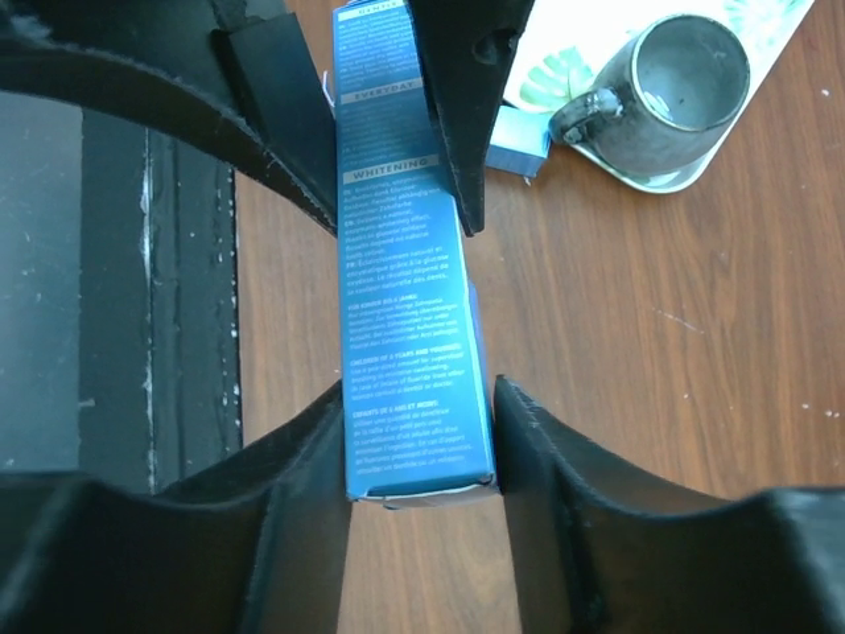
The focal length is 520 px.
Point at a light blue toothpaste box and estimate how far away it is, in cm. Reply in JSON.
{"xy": [415, 395], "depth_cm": 11.9}
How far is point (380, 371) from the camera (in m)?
0.123
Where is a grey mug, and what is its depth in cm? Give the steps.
Pixel: (635, 112)
Edge pixels: (614, 56), (707, 151)
Size in pixels = sqrt((707 - 614)^2 + (151 - 56)^2) = 133 px
Real size ≈ 9.1 cm
Distance = focal length * real size / size in pixels = 520 * 9.1 / 133 = 35.6 cm
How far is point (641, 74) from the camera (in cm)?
36.7
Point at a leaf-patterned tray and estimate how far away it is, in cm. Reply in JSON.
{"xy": [561, 52], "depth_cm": 42.0}
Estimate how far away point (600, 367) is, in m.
0.398
